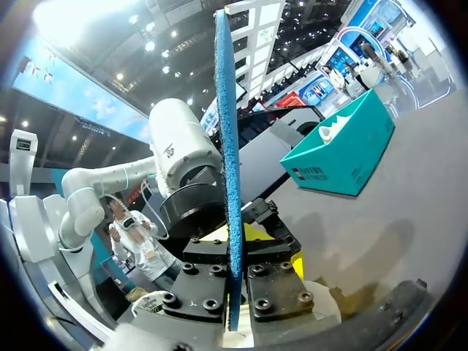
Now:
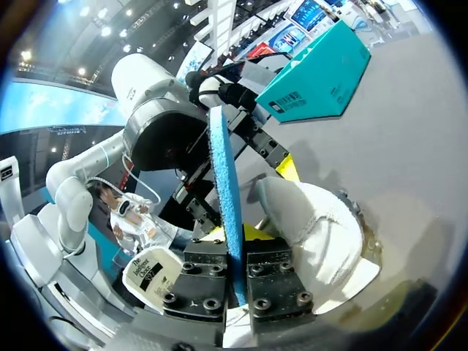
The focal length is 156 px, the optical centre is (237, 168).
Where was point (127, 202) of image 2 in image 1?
[133, 220]
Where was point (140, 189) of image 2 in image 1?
[147, 211]
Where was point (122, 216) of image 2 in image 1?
[125, 229]
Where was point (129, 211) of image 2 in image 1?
[132, 228]
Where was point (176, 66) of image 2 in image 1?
[208, 100]
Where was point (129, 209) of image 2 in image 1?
[134, 226]
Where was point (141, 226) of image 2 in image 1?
[141, 245]
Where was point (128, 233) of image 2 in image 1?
[125, 247]
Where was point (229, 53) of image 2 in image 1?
[260, 98]
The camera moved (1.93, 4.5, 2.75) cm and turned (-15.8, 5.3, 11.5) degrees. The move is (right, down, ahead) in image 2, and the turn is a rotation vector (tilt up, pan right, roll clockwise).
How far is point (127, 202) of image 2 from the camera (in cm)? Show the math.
In image 1: (133, 220)
Lens distortion: too large to triangulate
Depth ≈ 116.9 cm
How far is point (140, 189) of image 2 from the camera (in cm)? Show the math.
In image 1: (147, 211)
Lens distortion: too large to triangulate
Depth ≈ 248.1 cm
